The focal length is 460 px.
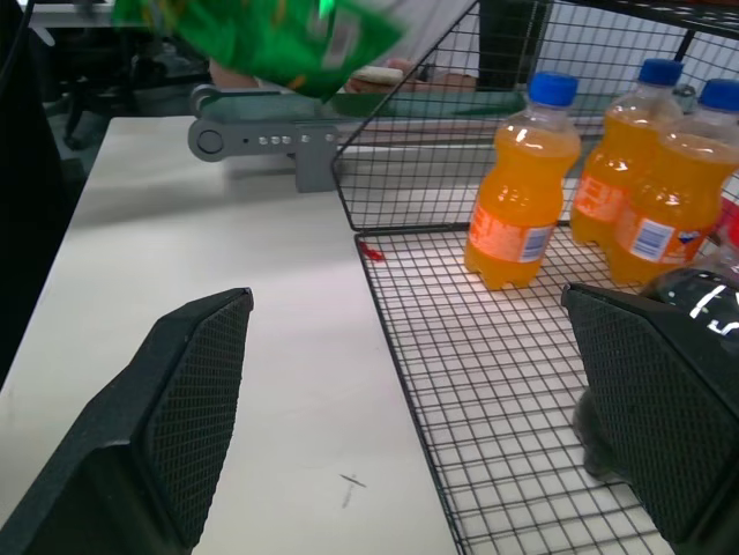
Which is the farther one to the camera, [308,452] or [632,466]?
[308,452]

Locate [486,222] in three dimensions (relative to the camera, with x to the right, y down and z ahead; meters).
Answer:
(0.091, -0.039, 0.341)

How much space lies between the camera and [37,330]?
0.297m

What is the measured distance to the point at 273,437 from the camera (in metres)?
0.251

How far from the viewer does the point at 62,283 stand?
1.100 ft

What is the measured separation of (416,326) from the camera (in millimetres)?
330

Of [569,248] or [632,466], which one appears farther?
[569,248]

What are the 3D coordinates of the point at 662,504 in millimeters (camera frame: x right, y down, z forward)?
(46, 35, 69)

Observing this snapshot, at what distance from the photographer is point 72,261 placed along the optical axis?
35.6 centimetres

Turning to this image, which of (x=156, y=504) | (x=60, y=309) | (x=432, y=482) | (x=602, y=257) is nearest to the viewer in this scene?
(x=156, y=504)

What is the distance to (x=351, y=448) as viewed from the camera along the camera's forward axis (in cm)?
25.0

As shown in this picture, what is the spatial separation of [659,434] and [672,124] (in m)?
0.337

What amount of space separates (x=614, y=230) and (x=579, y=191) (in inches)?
2.27

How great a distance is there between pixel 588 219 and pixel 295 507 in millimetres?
346

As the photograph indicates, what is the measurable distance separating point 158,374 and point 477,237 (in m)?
0.315

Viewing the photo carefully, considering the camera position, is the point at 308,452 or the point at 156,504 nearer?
the point at 156,504

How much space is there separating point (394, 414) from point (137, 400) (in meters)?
0.224

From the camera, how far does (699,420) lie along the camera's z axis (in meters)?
0.062

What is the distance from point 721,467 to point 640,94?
0.388m

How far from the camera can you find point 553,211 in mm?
329

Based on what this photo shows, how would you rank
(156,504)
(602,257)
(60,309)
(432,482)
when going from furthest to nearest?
(602,257), (60,309), (432,482), (156,504)

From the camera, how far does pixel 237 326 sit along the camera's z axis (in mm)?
91

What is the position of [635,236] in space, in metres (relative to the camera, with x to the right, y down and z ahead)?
(0.212, -0.030, 0.355)
